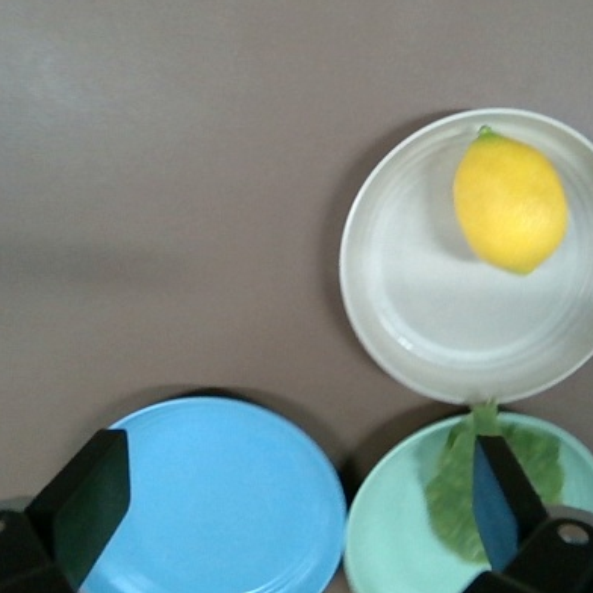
- Along the direction of approach, how far does the mint green plate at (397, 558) lie ahead of the tips?
- Around 256 millimetres forward.
- Is the gripper to the left of the mint green plate in the image? Answer yes or no.
- yes
- Estimate the sideways and vertical offset of the lemon from the gripper's line of sight.
- Slide 106 millimetres right and 77 millimetres up.
- Looking at this photo, what's the depth of the lemon?
- It's roughly 336 millimetres from the lens.
